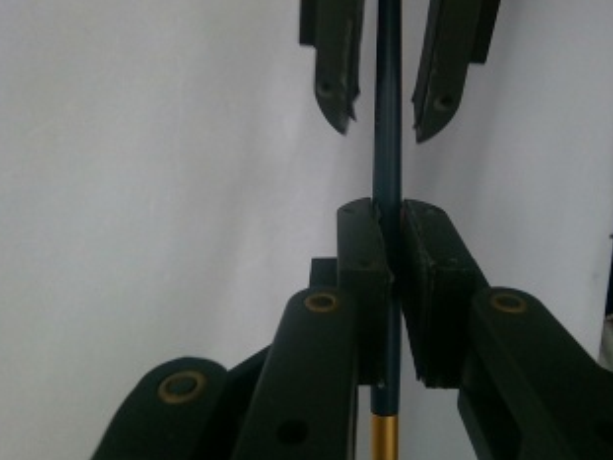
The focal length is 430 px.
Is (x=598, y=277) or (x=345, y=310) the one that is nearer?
(x=345, y=310)

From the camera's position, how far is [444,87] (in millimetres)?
96

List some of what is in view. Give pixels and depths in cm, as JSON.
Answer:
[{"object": "pen", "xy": [385, 145], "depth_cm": 8.8}]

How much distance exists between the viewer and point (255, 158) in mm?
171

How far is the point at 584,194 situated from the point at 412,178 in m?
0.079

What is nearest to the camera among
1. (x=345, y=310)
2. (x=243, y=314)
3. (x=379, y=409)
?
(x=345, y=310)

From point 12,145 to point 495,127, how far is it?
0.189 m

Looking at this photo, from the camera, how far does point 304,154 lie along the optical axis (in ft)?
0.565

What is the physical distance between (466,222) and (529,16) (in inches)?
3.85

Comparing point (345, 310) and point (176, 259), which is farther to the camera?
point (176, 259)

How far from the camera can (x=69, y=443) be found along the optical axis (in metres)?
0.159

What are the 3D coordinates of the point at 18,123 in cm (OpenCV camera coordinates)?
(-10.5, -3.9, 16.7)

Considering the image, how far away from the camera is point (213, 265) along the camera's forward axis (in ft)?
0.547

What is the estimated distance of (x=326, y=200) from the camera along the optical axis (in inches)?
6.75

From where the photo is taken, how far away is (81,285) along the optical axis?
0.164 metres

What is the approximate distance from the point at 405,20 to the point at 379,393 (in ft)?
0.505

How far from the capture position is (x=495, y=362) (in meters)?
0.061

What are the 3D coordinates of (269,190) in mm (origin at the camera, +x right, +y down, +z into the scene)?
(-14, -15, 170)
